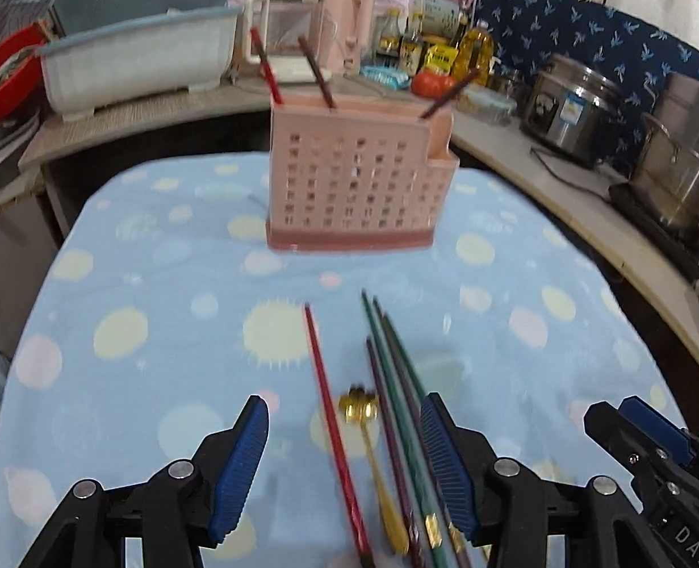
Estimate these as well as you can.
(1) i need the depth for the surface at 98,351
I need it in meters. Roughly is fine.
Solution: Around 0.23 meters.
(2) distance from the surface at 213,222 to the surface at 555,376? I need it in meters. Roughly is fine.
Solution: My estimate is 0.39 meters.
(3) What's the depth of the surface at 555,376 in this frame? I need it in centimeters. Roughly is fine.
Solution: 28 centimeters or so.
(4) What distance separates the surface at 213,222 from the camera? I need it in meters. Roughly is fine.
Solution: 0.37 meters, roughly.
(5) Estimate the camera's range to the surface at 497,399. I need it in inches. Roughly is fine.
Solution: Roughly 10 inches from the viewpoint.
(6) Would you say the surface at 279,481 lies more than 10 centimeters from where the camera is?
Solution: yes
